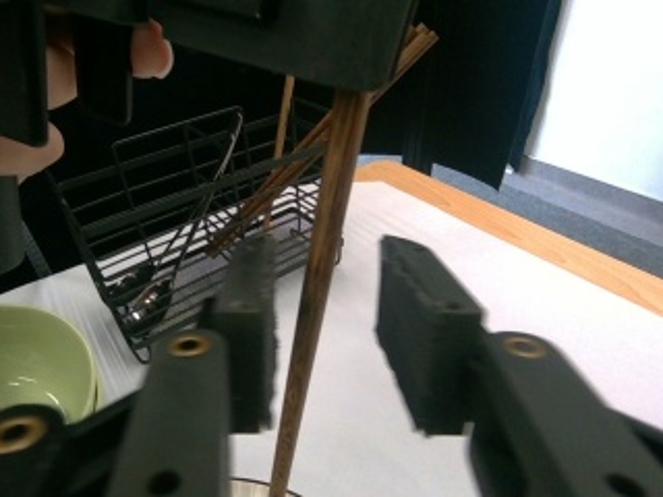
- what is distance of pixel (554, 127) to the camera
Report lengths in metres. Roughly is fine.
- That's 1.79 m.
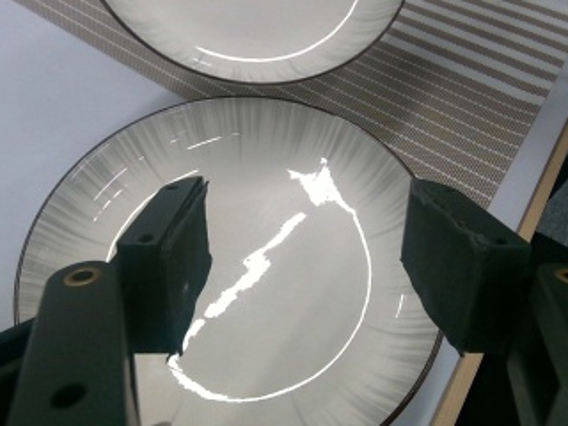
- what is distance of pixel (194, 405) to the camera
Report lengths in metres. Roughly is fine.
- That's 0.15 m.
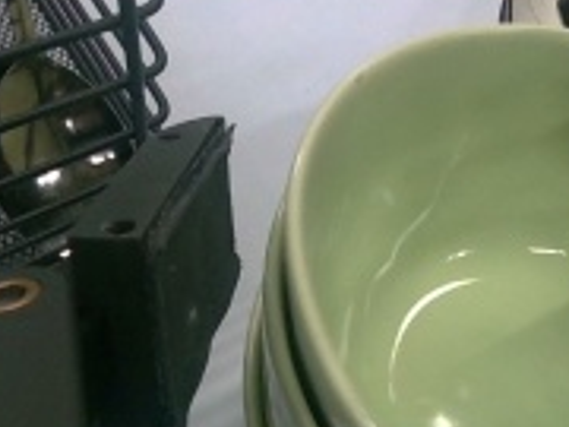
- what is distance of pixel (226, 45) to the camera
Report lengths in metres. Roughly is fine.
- That's 0.26 m.
